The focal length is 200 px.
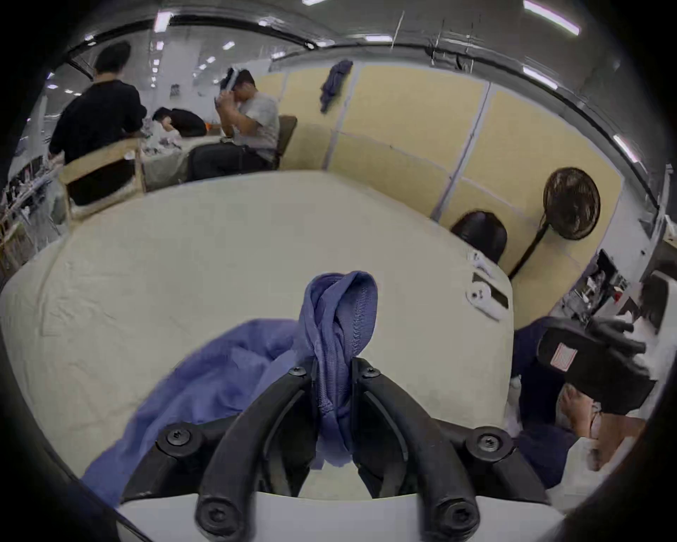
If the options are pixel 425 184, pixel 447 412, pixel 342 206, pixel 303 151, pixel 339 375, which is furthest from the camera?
pixel 303 151

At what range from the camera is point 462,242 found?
0.78 meters

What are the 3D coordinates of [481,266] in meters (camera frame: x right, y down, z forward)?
(0.532, -0.021, 0.627)

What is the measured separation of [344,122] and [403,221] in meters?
1.12

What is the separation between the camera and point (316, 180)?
2.931ft

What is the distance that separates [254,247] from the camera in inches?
16.13

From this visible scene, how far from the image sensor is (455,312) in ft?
1.35

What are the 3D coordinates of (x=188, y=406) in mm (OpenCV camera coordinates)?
(-141, 126, 125)

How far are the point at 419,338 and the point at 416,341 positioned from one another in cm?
1.1

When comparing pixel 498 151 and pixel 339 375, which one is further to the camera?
pixel 498 151

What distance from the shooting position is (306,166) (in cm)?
167.9

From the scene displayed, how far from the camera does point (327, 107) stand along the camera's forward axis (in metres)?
1.32

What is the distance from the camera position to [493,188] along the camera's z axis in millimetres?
830

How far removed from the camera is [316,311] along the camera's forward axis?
11.3 cm

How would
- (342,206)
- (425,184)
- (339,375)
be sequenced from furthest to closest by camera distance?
(425,184) > (342,206) > (339,375)

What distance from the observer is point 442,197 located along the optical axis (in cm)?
104.6

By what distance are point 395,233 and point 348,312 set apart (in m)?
0.58

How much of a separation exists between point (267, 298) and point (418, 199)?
3.790ft

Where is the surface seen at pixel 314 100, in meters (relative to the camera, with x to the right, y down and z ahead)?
(-0.218, -1.551, 1.369)

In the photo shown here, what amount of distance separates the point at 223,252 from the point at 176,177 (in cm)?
148.1

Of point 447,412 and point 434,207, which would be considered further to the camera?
point 434,207

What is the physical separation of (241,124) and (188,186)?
2.392 ft

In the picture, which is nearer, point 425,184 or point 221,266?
point 221,266
